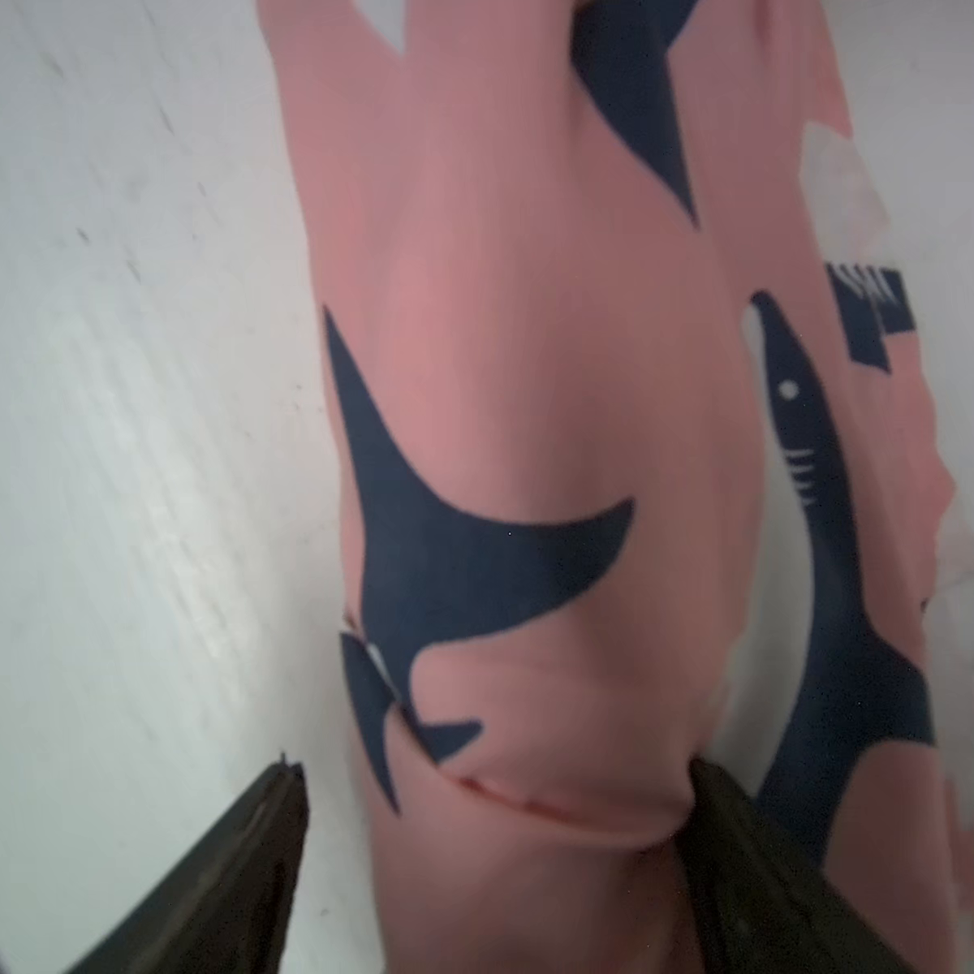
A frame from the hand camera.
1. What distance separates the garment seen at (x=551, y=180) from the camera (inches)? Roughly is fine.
About 3 inches
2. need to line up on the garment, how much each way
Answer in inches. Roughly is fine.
0 inches right, then 4 inches up
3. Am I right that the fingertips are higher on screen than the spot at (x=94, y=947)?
Yes
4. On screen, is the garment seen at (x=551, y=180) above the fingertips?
Yes
